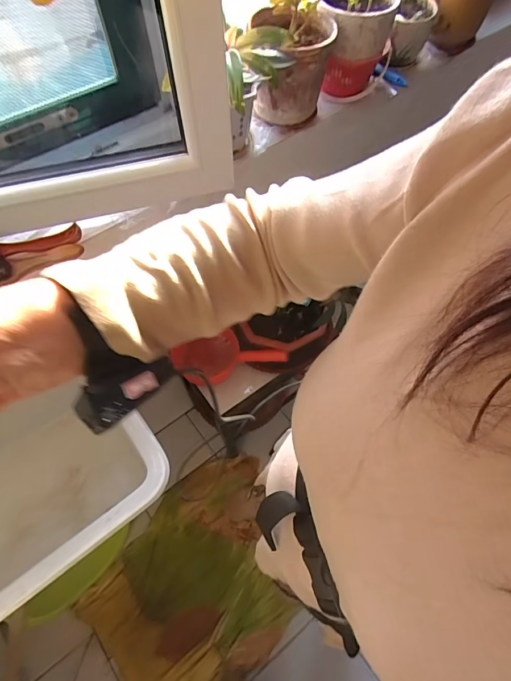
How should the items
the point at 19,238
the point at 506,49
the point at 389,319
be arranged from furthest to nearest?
1. the point at 506,49
2. the point at 19,238
3. the point at 389,319

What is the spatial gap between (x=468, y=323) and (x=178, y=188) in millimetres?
602

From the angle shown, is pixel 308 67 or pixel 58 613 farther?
pixel 58 613

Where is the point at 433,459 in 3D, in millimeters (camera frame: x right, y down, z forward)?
(99, 67, 219)

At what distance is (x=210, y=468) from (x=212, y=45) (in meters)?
1.277

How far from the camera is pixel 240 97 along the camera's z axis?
659mm

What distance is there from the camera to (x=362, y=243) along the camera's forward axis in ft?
0.862

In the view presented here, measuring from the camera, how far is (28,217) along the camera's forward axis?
667 millimetres

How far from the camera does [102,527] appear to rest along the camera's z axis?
0.683 m

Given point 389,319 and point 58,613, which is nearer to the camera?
point 389,319

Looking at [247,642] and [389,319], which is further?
[247,642]

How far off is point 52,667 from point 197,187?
1445mm

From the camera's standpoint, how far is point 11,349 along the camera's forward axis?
238 mm

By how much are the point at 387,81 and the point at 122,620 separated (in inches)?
66.22

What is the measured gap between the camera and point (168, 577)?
1.305 meters

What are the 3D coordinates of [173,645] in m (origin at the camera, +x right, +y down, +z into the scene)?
(-0.254, 0.947, 1.219)

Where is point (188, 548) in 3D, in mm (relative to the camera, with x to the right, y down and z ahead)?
(-226, 709, 1339)

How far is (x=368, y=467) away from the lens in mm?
250

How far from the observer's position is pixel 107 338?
25.9cm

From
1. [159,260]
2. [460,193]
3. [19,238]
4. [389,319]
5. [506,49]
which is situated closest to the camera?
[460,193]

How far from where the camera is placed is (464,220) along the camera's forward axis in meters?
0.196

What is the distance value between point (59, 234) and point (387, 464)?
66.4 cm

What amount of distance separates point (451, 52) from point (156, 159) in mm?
874
